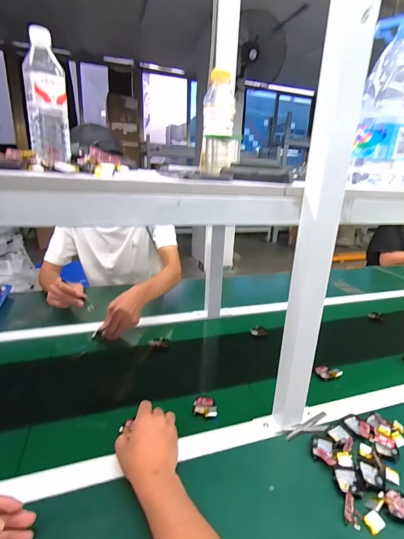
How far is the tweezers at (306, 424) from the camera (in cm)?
54.6
